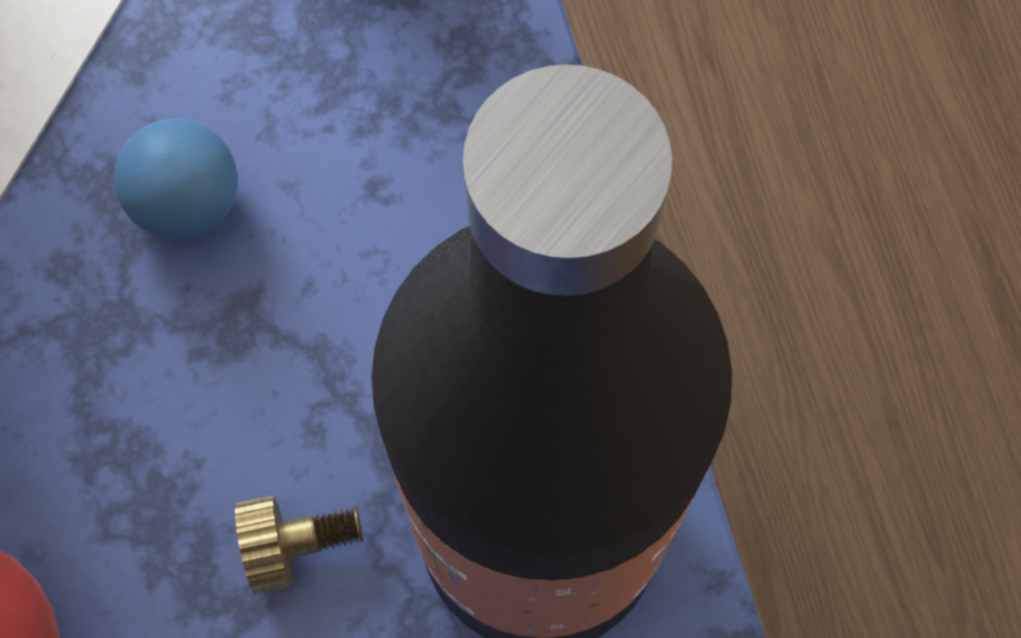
* **more remote of the bottle at (x=552, y=366) and the ball at (x=175, y=179):** the ball
* **more remote of the spot at pixel (x=534, y=616) and the bolt at (x=285, y=540):** the bolt at (x=285, y=540)
* **more remote of the spot at pixel (x=789, y=116) and the spot at pixel (x=338, y=544):** the spot at pixel (x=789, y=116)
* **the spot at pixel (x=352, y=71) range from camera:** 571 mm
* **the spot at pixel (x=695, y=506) depth:** 524 mm
